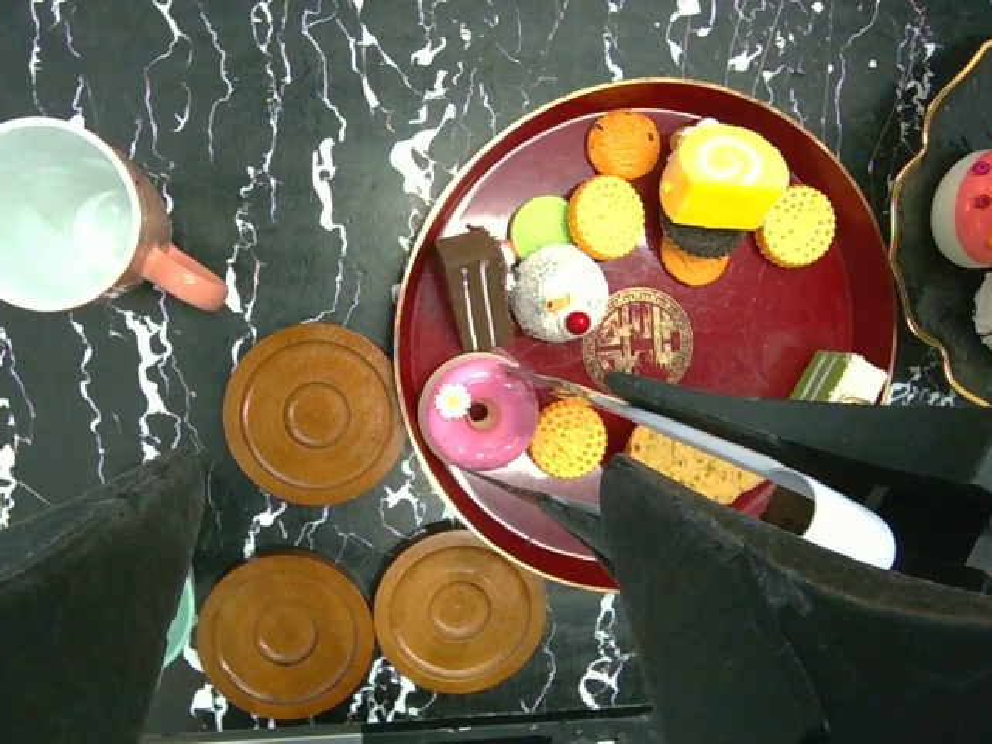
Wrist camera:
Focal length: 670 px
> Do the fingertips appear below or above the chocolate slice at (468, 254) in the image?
In the image, the fingertips are below the chocolate slice at (468, 254).
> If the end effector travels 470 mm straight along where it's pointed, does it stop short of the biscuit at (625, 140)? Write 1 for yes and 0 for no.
0
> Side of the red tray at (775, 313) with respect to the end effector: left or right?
My answer: right.
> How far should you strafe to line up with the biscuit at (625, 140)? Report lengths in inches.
Roughly 5.0 in right for the biscuit at (625, 140).
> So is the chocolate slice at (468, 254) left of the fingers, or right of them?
For the chocolate slice at (468, 254), it's right.
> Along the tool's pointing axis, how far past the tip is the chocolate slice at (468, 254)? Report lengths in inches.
Approximately 7.7 in.
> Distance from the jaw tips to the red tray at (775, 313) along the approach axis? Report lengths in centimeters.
21.4 cm from the fingertips.
